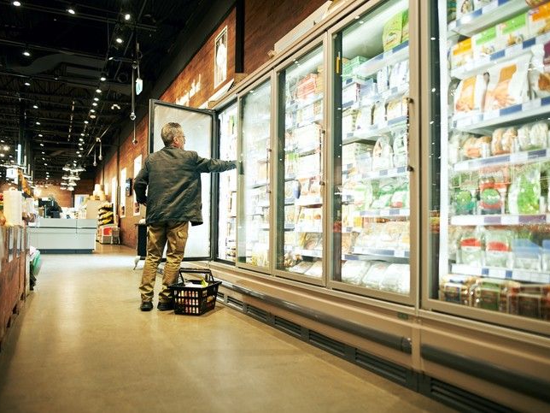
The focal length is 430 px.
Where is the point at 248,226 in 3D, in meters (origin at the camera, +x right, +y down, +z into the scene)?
(-0.28, 0.21, 4.56)

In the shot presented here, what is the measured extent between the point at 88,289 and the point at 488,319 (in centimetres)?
501

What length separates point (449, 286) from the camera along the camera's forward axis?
2.19 metres

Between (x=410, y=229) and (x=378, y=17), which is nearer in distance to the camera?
(x=410, y=229)

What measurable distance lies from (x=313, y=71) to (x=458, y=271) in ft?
7.74

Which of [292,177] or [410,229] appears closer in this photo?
[410,229]

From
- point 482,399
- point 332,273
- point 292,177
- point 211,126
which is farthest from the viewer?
point 211,126

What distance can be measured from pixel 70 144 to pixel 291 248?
22.2 meters

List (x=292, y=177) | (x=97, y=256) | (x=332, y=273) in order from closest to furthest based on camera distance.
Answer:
(x=332, y=273), (x=292, y=177), (x=97, y=256)

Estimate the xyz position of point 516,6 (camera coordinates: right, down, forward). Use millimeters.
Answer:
(1238, -1025, 2216)

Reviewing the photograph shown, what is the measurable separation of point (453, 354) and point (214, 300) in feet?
8.79

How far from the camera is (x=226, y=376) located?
2.39 meters

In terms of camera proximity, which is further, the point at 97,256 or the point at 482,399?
the point at 97,256

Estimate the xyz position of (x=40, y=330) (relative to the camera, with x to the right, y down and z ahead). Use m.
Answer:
(-1.86, 0.98, 3.41)

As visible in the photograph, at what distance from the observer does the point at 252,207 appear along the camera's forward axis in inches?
180

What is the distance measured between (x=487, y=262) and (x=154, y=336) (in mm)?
2345

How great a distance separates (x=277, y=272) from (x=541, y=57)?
2.32 meters

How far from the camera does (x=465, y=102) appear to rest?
2.36 m

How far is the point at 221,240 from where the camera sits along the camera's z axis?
534cm

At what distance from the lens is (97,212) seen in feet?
59.0

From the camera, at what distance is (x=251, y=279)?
394cm

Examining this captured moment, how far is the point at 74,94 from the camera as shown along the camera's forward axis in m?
15.1

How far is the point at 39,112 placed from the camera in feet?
56.8
